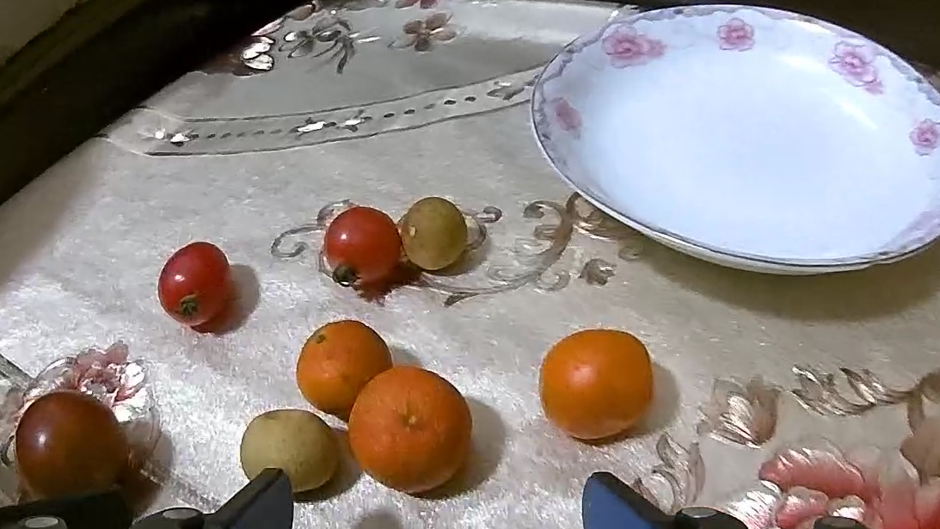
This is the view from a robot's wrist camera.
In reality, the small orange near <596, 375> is 3.2 centimetres wide.
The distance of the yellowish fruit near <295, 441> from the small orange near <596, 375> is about 8.7 centimetres.
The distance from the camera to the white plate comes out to 23.9 centimetres.
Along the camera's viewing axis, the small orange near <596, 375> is 16.7 centimetres out.
